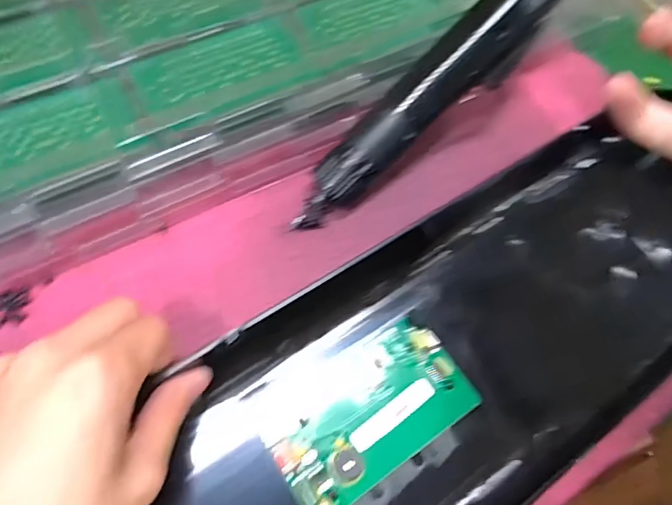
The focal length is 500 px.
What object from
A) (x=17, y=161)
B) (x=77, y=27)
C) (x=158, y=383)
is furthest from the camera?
(x=77, y=27)

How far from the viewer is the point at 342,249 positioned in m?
0.32

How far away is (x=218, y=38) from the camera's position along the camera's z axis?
1.054 feet

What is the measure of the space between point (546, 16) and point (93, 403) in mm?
321

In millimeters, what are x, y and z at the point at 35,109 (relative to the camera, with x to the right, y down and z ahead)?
(-172, -82, 282)

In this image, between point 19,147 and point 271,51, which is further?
point 271,51

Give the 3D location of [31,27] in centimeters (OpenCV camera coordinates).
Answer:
(-19.0, -14.0, 30.7)

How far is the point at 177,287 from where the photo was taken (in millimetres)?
289

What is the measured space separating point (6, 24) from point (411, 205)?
279 millimetres

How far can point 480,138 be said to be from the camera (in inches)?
14.29

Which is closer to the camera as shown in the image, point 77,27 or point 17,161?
point 17,161

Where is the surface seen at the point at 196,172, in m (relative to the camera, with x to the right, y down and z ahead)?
(-0.085, -0.049, 0.301)

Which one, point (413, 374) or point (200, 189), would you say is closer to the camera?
point (413, 374)

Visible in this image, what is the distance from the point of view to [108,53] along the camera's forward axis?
0.30 meters

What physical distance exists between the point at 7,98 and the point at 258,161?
14.8 centimetres

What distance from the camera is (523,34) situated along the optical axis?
310 mm

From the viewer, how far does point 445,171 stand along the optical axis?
0.34m

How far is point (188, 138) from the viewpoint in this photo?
274 millimetres

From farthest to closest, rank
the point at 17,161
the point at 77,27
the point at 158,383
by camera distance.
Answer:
the point at 77,27 → the point at 17,161 → the point at 158,383

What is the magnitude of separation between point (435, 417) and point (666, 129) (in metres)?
0.17

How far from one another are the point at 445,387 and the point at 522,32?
0.704 ft

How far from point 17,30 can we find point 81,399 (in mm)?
255

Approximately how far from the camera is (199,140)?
27.7 centimetres
